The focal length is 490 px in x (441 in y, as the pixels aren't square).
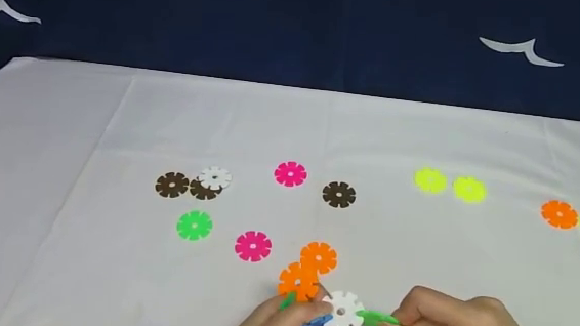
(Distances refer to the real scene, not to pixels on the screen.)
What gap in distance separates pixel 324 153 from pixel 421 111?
13.4cm

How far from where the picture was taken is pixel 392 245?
1.478ft

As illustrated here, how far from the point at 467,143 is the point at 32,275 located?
0.45m

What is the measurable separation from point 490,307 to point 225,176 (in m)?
0.28

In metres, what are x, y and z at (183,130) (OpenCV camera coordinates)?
(-0.117, -0.040, 0.533)

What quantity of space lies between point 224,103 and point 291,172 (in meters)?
0.13

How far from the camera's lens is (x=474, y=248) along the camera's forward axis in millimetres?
451

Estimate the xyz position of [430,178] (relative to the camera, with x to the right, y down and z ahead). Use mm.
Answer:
(143, 17, 501)

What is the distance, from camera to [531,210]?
478mm

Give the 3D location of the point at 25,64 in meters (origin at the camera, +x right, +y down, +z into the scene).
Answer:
(-0.327, -0.135, 0.594)

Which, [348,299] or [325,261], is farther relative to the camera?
[325,261]

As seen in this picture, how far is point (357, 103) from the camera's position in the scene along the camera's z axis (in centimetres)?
57.1

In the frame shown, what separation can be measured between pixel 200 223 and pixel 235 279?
69mm

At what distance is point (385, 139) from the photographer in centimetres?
53.4

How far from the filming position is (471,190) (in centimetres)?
49.4

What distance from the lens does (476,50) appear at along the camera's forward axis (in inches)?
19.25

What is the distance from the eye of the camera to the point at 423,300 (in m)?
0.31

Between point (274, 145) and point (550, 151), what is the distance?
29.7 centimetres

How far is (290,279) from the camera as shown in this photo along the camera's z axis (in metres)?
0.36
